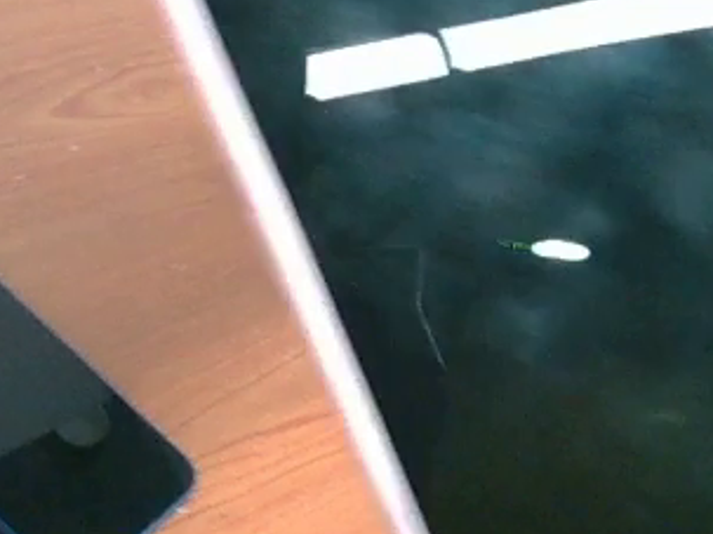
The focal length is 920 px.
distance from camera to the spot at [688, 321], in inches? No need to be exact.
6

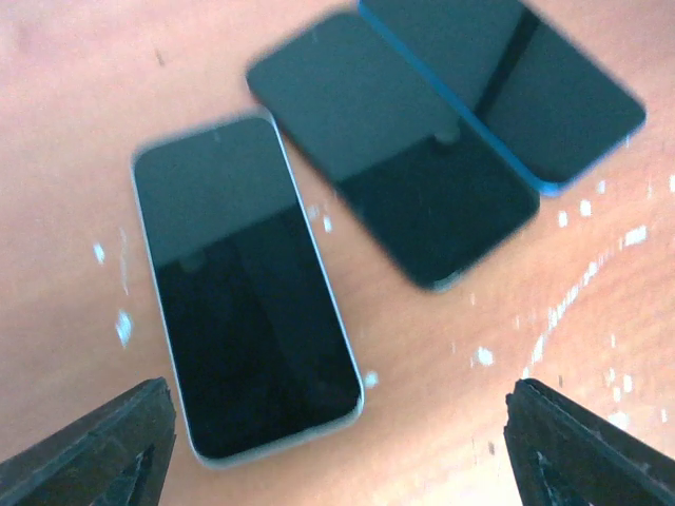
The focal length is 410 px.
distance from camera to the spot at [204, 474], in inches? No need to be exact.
6

